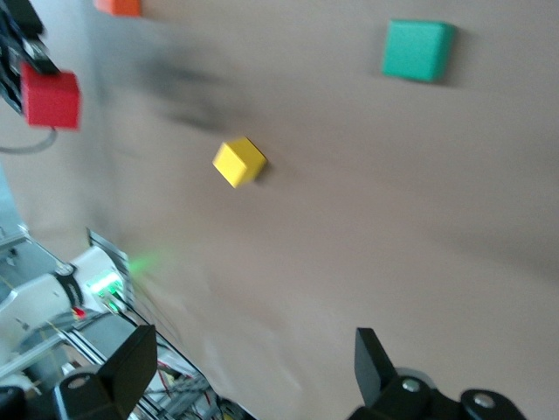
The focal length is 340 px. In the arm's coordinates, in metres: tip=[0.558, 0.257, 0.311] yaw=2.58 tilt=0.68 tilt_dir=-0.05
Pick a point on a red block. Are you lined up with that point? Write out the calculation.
Red block: at (51, 98)
Where the gripper would land, going straight down: (423, 168)
Offset right in the picture ≈ -0.385 m
Offset up in the picture ≈ 0.082 m
Picture right, in the arm's axes = (cos(yaw), sin(yaw)) = (cos(2.58), sin(2.58)) = (-0.846, 0.533)
Picture up, in the arm's axes = (-sin(yaw), cos(yaw)) = (-0.533, -0.846)
Move = offset right · picture right + offset up · picture up = -0.385 · (-0.846, 0.533) + 0.082 · (-0.533, -0.846) = (0.282, -0.275) m
New position = tip + move = (0.558, 0.257) + (0.282, -0.275) = (0.840, -0.018) m
Distance to move = √(0.282² + (-0.275)²) = 0.394 m
Lined up (within 0.02 m)? 0.394 ≥ 0.02, so no
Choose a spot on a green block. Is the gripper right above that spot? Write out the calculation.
Green block: at (417, 44)
Where the gripper would land, going straight down: (423, 168)
Offset right in the picture ≈ -0.013 m
Offset up in the picture ≈ 0.132 m
Picture right, in the arm's axes = (cos(yaw), sin(yaw)) = (cos(2.58), sin(2.58)) = (-0.846, 0.533)
Picture up, in the arm's axes = (-sin(yaw), cos(yaw)) = (-0.533, -0.846)
Move = offset right · picture right + offset up · picture up = -0.013 · (-0.846, 0.533) + 0.132 · (-0.533, -0.846) = (-0.059, -0.119) m
New position = tip + move = (0.558, 0.257) + (-0.059, -0.119) = (0.499, 0.138) m
Distance to move = √((-0.059)² + (-0.119)²) = 0.133 m
Lined up (within 0.02 m)? 0.133 ≥ 0.02, so no
